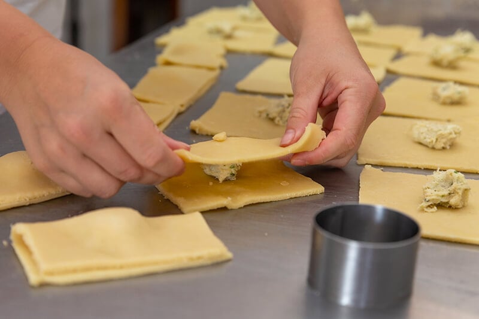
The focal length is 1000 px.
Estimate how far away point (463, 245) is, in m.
0.671
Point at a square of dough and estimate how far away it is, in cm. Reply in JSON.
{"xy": [112, 246], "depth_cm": 61.8}
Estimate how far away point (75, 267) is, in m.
0.600
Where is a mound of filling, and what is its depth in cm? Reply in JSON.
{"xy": [445, 191], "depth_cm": 70.2}
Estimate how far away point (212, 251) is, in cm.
62.8
